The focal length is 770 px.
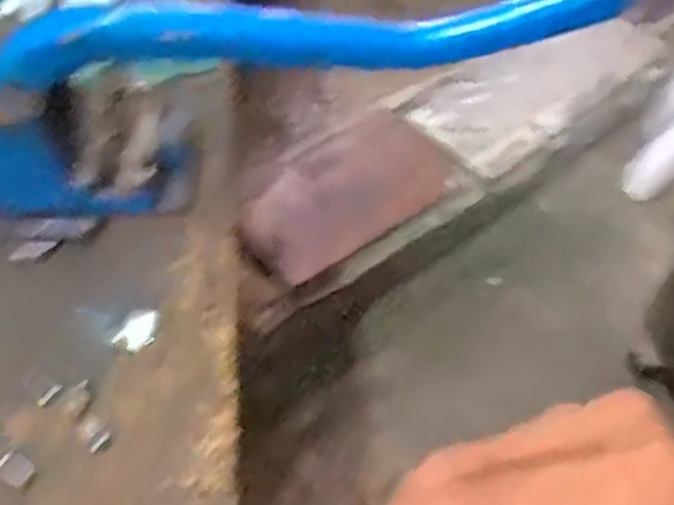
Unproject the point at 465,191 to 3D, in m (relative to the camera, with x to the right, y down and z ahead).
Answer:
(0.268, -0.126, 1.607)

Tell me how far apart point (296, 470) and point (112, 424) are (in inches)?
31.07

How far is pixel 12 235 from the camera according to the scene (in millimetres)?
632

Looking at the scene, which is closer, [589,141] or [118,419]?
[118,419]

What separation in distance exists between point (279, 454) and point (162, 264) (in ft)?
2.521

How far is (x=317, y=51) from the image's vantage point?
0.567m

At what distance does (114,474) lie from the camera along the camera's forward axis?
552 mm

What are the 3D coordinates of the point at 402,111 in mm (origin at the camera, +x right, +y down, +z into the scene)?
(132, -285, 1557)

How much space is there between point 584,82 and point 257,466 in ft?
4.253

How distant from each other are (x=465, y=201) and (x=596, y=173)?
335mm

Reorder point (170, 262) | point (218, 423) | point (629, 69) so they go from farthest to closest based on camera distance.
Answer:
point (629, 69), point (170, 262), point (218, 423)

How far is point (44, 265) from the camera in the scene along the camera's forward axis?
0.632 m

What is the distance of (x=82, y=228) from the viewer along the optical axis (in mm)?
625

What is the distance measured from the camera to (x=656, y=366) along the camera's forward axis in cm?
138.8

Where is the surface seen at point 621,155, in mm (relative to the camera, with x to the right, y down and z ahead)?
(633, -217, 1718)

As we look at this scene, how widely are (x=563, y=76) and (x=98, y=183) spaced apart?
63.31 inches

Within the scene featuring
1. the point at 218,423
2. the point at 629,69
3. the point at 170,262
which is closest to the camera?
the point at 218,423

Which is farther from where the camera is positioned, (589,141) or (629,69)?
(629,69)

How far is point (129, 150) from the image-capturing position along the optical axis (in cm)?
62.1

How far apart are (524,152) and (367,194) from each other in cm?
34.0

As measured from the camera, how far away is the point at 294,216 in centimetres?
163.1

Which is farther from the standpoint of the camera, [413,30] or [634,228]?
[634,228]

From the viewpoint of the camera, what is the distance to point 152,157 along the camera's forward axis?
629 mm
